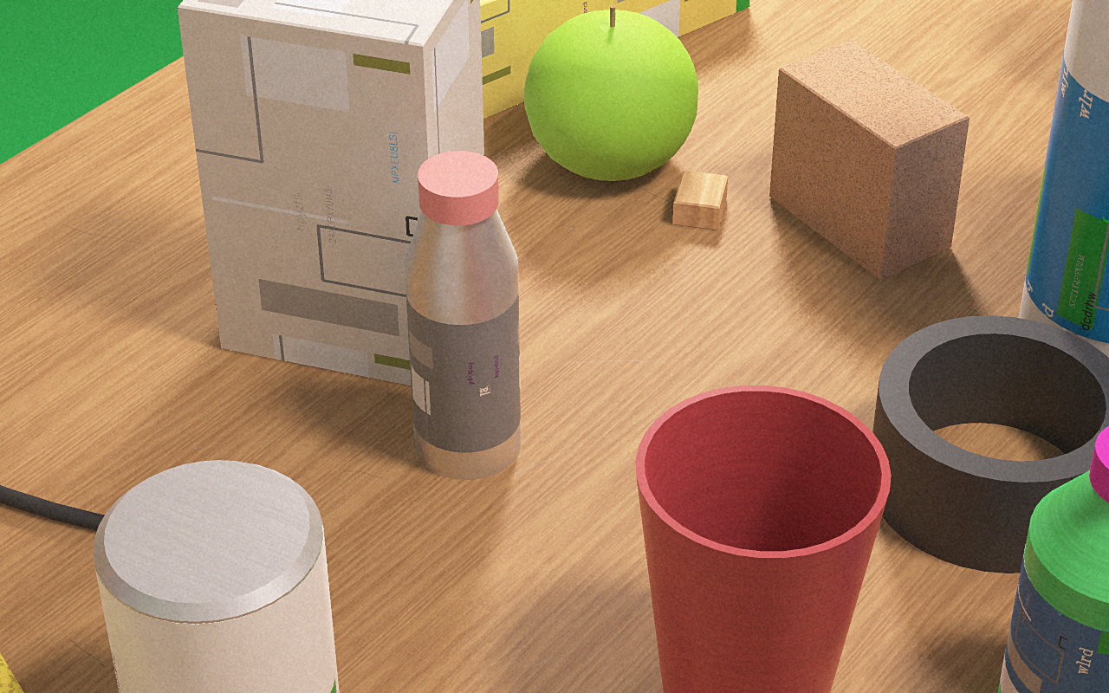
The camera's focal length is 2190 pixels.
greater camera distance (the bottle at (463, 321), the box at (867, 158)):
box
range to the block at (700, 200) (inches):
39.8
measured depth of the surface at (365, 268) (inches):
35.3
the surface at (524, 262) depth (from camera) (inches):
39.2
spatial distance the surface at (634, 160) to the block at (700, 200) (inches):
1.4
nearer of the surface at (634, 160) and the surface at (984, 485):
surface at (984, 485)
